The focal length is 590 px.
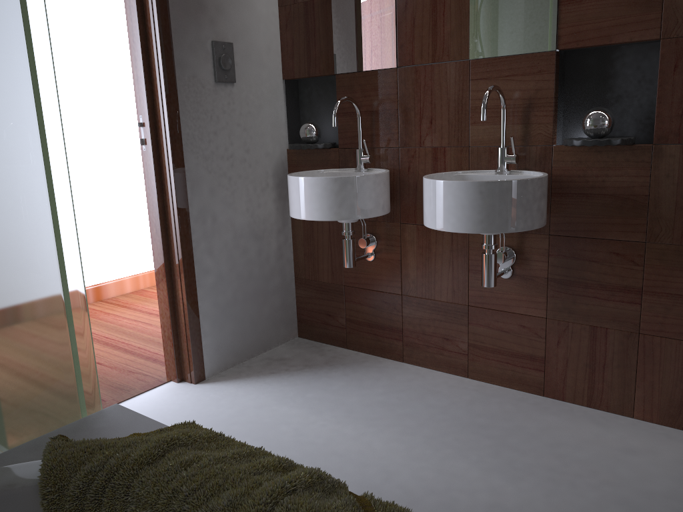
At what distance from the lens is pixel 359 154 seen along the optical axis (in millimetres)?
2495

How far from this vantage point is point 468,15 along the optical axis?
2161 mm

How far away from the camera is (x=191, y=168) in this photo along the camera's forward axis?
94.3 inches

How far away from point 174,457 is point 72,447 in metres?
0.20

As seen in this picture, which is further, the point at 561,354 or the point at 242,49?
the point at 242,49

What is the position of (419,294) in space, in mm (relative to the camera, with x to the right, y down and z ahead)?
(333, 164, 2532)

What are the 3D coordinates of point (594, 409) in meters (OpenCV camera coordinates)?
(0.93, 0.56, 2.16)

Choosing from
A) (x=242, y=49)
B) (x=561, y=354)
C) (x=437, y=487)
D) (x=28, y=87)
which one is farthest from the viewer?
(x=242, y=49)

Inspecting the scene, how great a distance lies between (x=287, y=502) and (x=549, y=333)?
159 cm

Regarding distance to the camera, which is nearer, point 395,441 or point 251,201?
point 395,441

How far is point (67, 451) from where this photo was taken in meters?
1.04

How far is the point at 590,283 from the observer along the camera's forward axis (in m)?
2.09

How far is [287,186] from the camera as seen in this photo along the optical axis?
2857 millimetres

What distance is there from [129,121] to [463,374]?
2.76 metres

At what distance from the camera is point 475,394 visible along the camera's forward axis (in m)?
2.32

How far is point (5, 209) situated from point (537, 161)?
168 cm

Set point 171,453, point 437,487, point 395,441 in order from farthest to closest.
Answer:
1. point 395,441
2. point 437,487
3. point 171,453

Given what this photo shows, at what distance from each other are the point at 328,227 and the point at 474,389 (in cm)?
98

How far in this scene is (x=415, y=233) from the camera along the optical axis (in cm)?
248

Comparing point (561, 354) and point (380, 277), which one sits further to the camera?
point (380, 277)

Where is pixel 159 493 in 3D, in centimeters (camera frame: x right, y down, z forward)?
(-29, 37, 93)

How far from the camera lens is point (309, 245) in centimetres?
286

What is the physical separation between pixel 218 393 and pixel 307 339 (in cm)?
67
